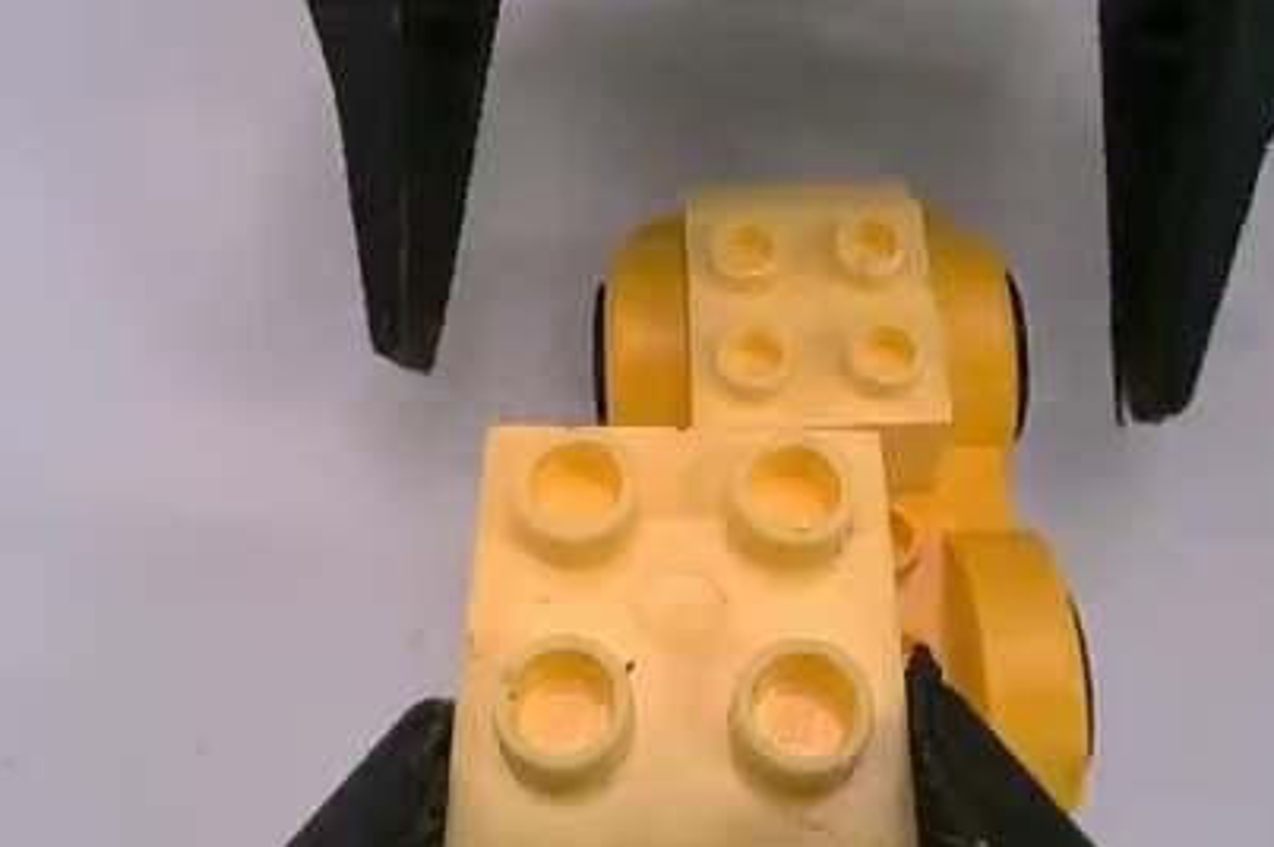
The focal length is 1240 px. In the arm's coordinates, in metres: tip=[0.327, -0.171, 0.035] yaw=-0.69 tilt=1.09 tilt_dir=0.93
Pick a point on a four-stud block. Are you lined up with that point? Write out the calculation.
Four-stud block: pixel (681, 709)
Where the gripper would land if lowered straight down: (684, 760)
Gap right in the picture ≈ 0.001 m
Gap up in the picture ≈ 0.001 m
Picture right, in the arm's axes = (cos(yaw), sin(yaw)) = (cos(-0.69), sin(-0.69)) = (0.771, -0.637)
Picture up, in the arm's axes = (-sin(yaw), cos(yaw)) = (0.637, 0.771)
Move = gap right * picture right + gap up * picture up = 0.001 * (0.771, -0.637) + 0.001 * (0.637, 0.771) = (0.001, 0.000) m
New position = tip + move = (0.327, -0.171) + (0.001, 0.000) = (0.328, -0.171) m
Distance to move = sqrt(0.001^2 + 0.000^2) = 0.001 m
Lined up (within 0.02 m)? 0.001 < 0.02, so yes
